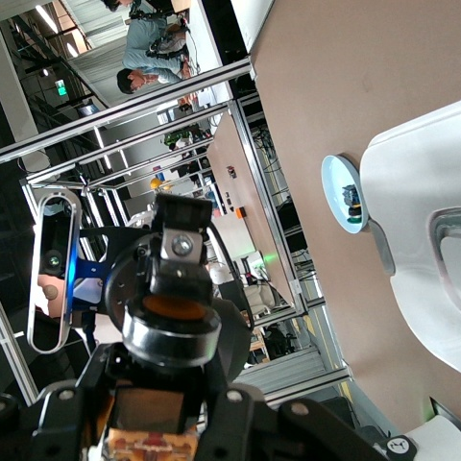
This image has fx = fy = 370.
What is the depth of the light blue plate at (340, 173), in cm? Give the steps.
Actual size ≈ 17.8 cm
Opposite edges: (335, 156), (353, 232)
Size in the image = √((353 - 335)² + (232 - 156)²) = 78 px
Distance = focal length · actual size / size in the image = 370 · 17.8 / 78 = 84.4 cm
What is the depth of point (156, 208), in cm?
18.6
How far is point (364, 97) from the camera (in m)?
0.633
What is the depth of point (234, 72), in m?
1.281
